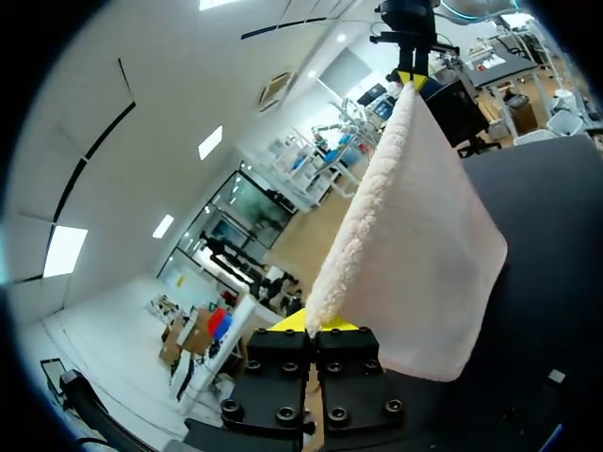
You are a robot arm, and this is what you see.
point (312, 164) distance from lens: 13.1 feet
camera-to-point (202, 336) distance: 6.7 feet
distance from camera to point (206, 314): 8.1 feet
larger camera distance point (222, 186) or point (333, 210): point (222, 186)
